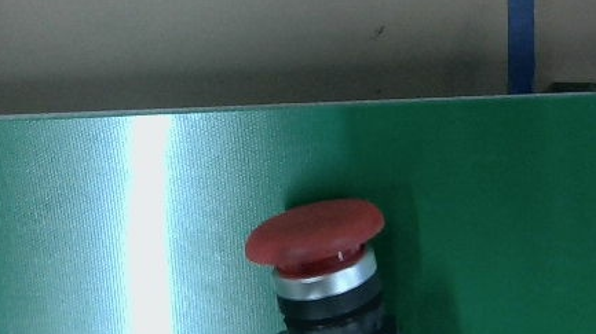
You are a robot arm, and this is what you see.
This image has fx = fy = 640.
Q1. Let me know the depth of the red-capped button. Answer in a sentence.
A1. I'd estimate 0.176 m.

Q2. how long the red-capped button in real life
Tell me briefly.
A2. Somewhere around 0.040 m.

